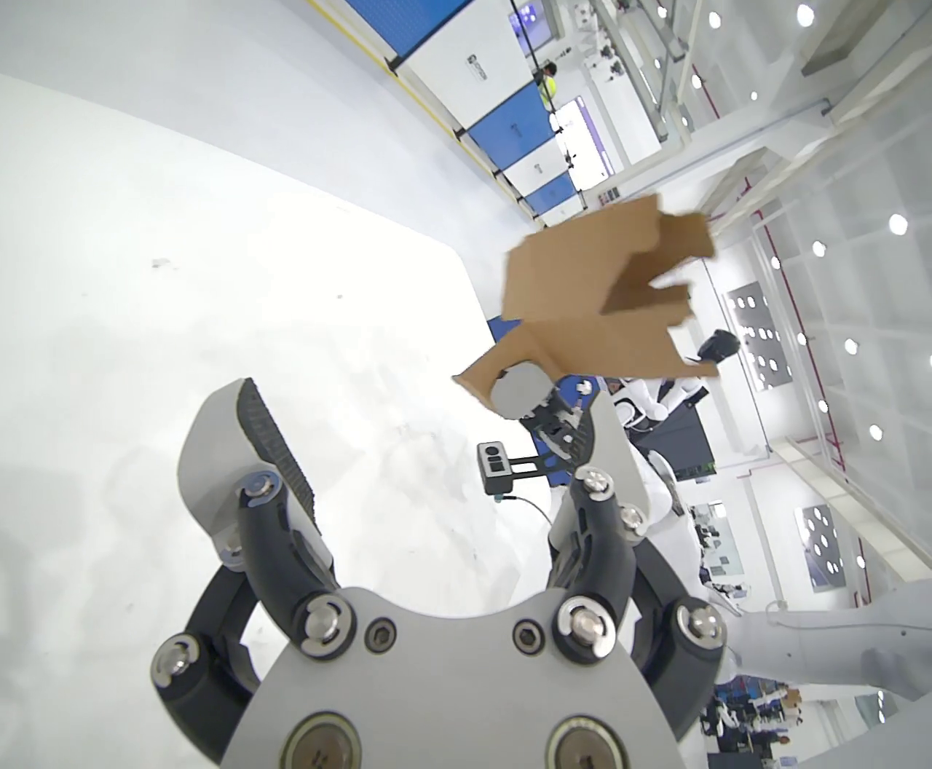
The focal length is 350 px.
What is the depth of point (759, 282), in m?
6.262
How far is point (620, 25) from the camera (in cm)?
460.0
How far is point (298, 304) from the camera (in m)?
0.333
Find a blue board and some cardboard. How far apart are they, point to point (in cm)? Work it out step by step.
Blue board: pixel (515, 127), depth ≈ 427.2 cm
Cardboard: pixel (590, 311), depth ≈ 25.4 cm
Offset across the image ≈ 337.6 cm
Depth offset = 427.2 - 25.4 = 401.8 cm
Total distance = √(offset across the image² + depth offset²) = √(337.6² + 401.8²) = 524.8 cm
